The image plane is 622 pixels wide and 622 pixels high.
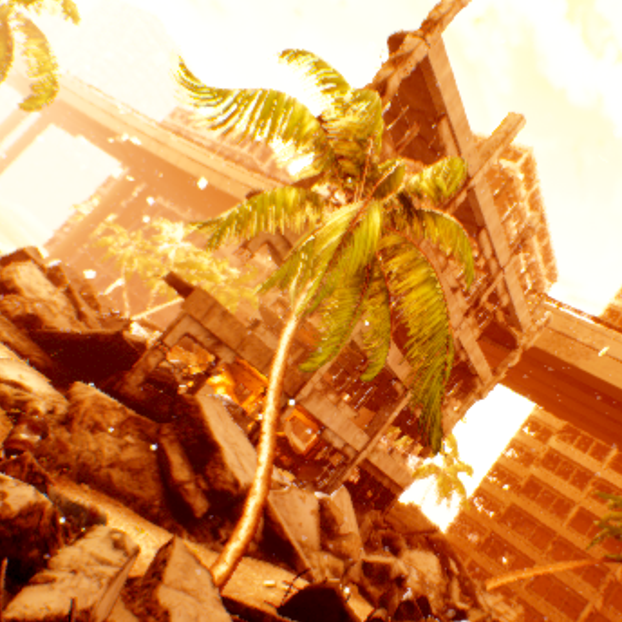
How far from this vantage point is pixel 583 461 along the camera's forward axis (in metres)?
45.6

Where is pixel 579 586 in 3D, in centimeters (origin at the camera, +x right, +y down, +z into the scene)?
(2097, 2159, 4065)

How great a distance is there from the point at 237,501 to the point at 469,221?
13.8 m

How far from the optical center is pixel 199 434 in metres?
13.4

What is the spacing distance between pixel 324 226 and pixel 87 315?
13.3m

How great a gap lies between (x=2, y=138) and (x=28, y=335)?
81.2m

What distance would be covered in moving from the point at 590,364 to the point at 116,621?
32.5 m

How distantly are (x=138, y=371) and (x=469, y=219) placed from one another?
13319 mm

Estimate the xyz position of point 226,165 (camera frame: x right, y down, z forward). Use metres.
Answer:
(-7.79, -14.15, 61.68)

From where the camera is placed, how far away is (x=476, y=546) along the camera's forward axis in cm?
4624

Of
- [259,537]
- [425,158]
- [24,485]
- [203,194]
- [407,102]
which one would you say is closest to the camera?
[24,485]

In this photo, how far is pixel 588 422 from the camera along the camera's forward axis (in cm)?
4018

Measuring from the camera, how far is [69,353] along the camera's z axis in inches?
672

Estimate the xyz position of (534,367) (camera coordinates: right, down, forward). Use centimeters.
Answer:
(1567, 395, 3840)

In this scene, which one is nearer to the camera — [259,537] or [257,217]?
[257,217]

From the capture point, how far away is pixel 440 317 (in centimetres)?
893

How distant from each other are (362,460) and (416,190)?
14.2 m

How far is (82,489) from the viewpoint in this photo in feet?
37.8

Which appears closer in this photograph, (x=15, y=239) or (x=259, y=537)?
(x=259, y=537)

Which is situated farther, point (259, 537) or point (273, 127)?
point (259, 537)

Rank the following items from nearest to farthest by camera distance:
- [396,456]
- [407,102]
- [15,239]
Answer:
[407,102]
[396,456]
[15,239]

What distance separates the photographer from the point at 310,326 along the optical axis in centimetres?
2958

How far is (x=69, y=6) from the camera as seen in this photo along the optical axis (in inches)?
961
